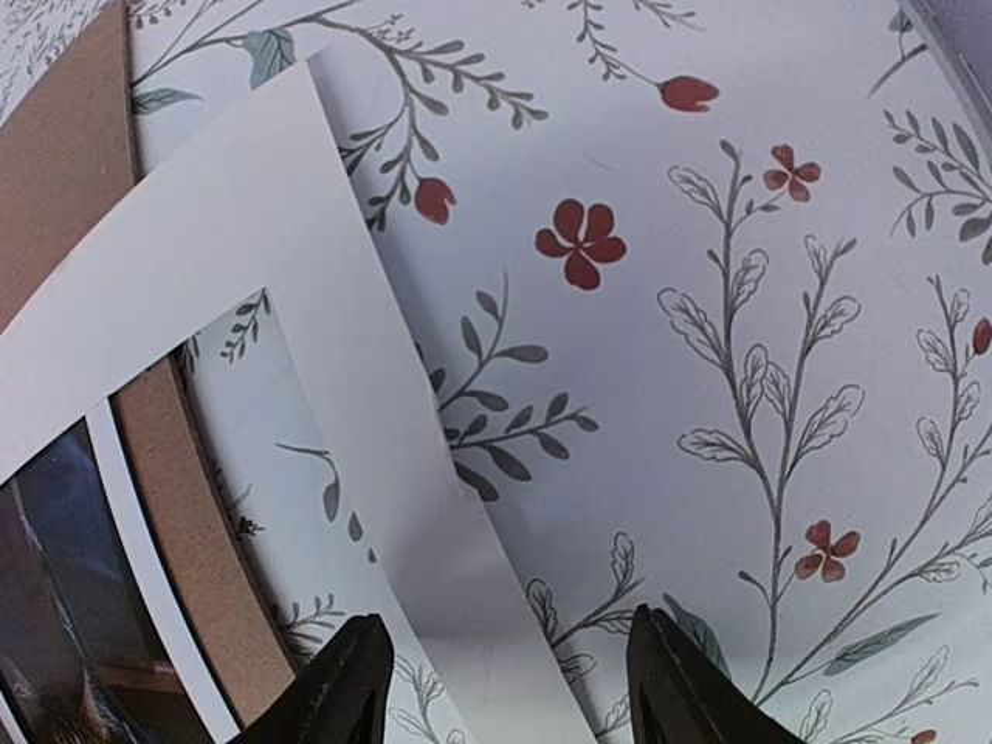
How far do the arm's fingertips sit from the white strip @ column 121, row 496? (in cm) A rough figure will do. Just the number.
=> 11
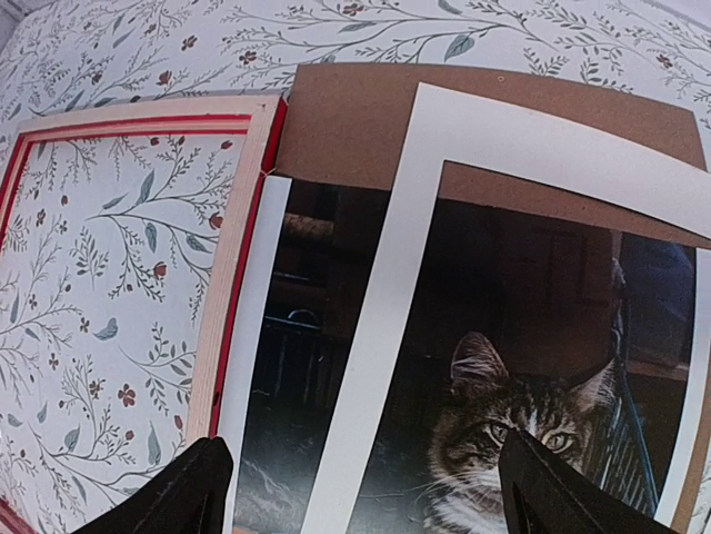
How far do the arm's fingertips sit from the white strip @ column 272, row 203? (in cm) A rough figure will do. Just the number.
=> 16
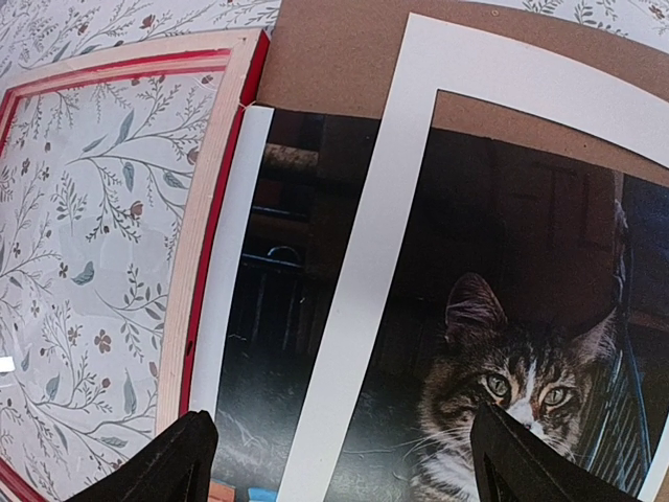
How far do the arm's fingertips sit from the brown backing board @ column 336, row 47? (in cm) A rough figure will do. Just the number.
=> 20
